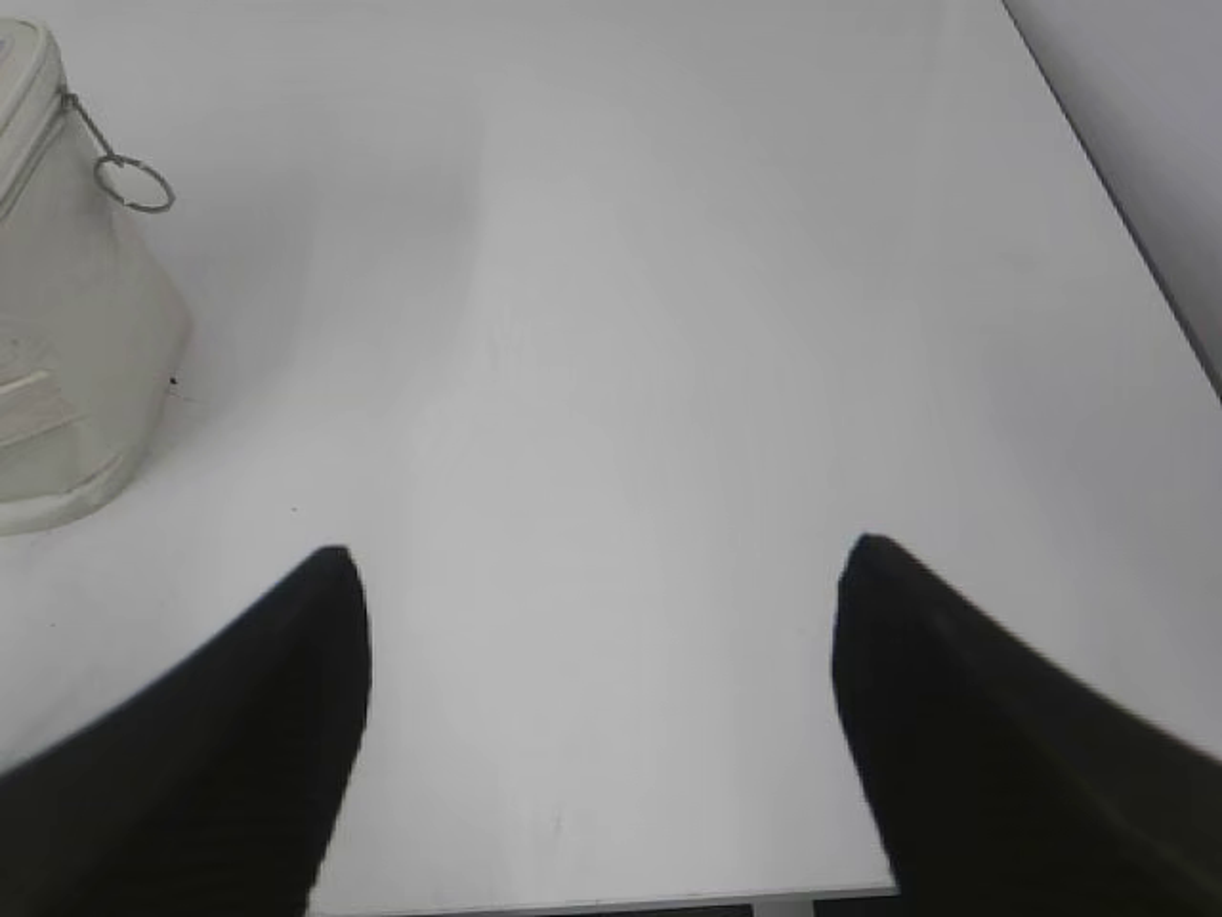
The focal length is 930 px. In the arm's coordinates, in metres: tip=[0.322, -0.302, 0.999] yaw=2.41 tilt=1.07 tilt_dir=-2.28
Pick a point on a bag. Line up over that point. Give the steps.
Bag: at (67, 323)
Where the gripper would land: below the image
Gap right in the image ≈ -0.185 m
Gap up in the image ≈ 0.174 m
Image right, in the arm's axes = (cos(yaw), sin(yaw)) = (cos(2.41), sin(2.41)) = (-0.744, 0.668)
Image up, in the arm's axes = (-sin(yaw), cos(yaw)) = (-0.668, -0.744)
Move = gap right × image right + gap up × image up = -0.185 × (-0.744, 0.668) + 0.174 × (-0.668, -0.744) = (0.021, -0.253) m
Goal = tip + move = (0.322, -0.302) + (0.021, -0.253) = (0.343, -0.555) m
Length of the move = √(0.021² + (-0.253)²) = 0.254 m
Lined up before the move (within 0.02 m)? 0.254 ≥ 0.02, so no
